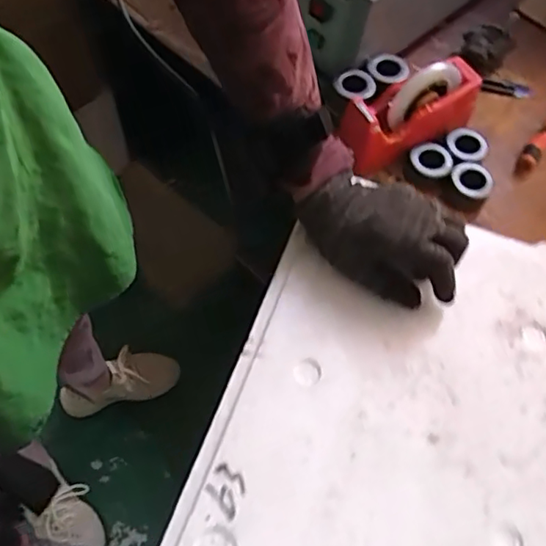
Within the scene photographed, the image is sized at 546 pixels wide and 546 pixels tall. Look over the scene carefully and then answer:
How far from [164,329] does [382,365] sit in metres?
1.05

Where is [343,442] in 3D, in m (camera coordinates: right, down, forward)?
(0.050, 0.121, 0.409)

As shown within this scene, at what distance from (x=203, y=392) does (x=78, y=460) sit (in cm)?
30.8

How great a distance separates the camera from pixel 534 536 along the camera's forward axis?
38.7 centimetres

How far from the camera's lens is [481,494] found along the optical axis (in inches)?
15.73

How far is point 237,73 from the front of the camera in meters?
0.40

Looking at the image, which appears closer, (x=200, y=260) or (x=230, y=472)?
(x=230, y=472)

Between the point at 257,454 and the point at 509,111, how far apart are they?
0.74m

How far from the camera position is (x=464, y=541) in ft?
1.26

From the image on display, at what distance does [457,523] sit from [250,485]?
0.468ft

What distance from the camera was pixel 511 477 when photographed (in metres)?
0.40

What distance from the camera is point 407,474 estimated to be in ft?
1.32

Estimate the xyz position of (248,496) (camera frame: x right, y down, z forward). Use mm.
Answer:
(-16, 150, 384)

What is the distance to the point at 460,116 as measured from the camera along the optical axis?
0.83 metres

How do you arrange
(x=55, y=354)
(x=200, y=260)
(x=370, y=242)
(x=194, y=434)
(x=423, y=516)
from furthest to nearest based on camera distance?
1. (x=200, y=260)
2. (x=194, y=434)
3. (x=55, y=354)
4. (x=370, y=242)
5. (x=423, y=516)

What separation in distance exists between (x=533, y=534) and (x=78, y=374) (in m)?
0.91

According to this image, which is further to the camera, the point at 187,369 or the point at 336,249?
the point at 187,369

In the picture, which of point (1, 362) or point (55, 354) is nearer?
point (1, 362)

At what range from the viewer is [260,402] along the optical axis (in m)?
0.42

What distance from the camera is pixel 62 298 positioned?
0.80 metres

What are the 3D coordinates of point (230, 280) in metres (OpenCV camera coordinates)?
(-0.105, 0.019, 1.431)

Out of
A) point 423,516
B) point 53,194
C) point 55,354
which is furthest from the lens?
point 55,354

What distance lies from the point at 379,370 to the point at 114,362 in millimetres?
882
